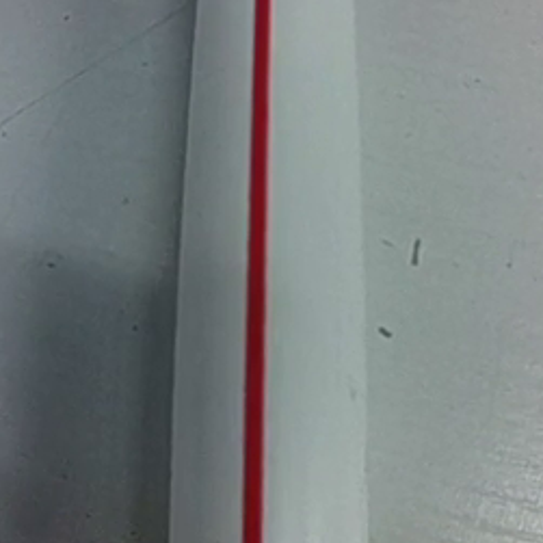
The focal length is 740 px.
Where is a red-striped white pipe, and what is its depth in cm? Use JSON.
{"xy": [267, 492], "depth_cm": 8.7}
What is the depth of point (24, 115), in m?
0.130
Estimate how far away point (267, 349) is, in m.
0.095
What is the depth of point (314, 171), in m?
0.107
